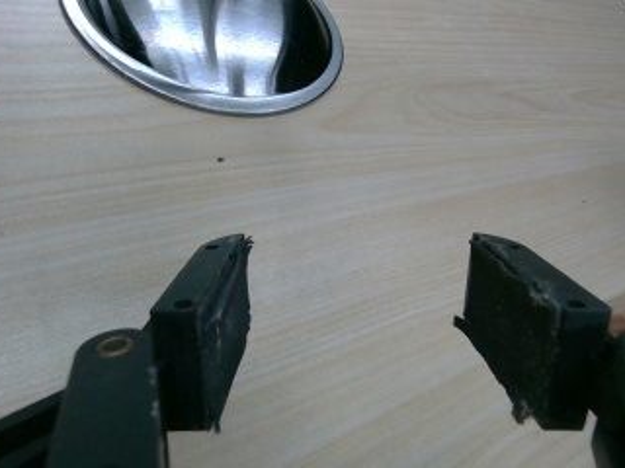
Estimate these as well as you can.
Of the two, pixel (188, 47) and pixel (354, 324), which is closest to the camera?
pixel (354, 324)
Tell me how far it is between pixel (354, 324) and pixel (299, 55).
roughly 152 millimeters
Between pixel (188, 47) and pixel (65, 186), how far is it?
roughly 94 millimeters
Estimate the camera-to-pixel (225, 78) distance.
roughly 207 millimeters
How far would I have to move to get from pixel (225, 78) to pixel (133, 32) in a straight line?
roughly 46 millimeters
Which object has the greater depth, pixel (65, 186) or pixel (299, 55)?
pixel (299, 55)
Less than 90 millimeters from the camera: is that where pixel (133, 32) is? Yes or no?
no
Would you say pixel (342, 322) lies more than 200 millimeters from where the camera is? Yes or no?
no
